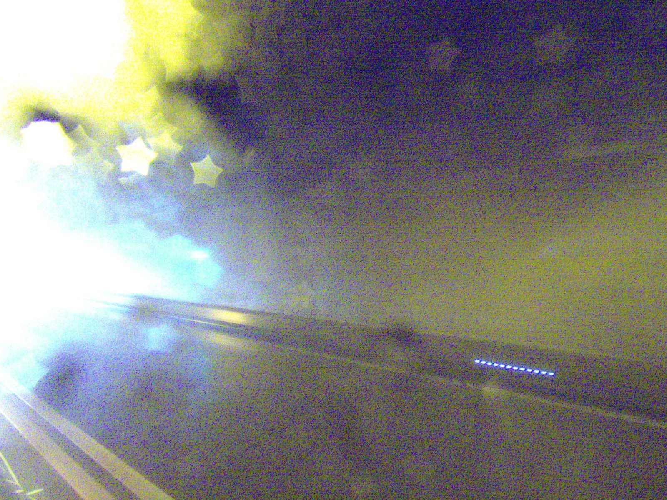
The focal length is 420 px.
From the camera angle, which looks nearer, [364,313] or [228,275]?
[364,313]

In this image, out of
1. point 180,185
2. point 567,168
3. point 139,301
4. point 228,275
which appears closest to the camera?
point 567,168

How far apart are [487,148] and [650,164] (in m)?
1.99

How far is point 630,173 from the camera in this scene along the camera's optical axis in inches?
204

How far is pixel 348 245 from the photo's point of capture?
320 inches

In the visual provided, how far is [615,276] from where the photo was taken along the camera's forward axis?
17.2 feet

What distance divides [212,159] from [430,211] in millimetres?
6202

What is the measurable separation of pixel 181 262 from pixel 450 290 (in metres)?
8.55

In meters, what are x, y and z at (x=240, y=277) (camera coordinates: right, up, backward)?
(-2.30, -0.65, -10.27)

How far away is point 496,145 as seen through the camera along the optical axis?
6140 mm

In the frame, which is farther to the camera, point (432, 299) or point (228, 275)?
point (228, 275)

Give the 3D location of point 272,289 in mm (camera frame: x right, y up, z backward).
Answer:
(-1377, -869, -9444)

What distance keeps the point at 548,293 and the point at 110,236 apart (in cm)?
1527

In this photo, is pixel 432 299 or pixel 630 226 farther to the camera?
pixel 432 299

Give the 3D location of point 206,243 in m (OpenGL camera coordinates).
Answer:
(-3.49, 0.19, -11.44)

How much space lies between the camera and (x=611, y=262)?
5.28 meters

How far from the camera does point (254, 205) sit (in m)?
9.96

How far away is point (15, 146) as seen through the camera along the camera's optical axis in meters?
13.4

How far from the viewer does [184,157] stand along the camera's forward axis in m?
11.4

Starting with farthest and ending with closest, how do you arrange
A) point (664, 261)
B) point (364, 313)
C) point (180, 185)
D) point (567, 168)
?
point (180, 185)
point (364, 313)
point (567, 168)
point (664, 261)

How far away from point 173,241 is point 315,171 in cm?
616

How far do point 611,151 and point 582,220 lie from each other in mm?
886

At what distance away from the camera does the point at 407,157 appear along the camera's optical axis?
23.4 feet
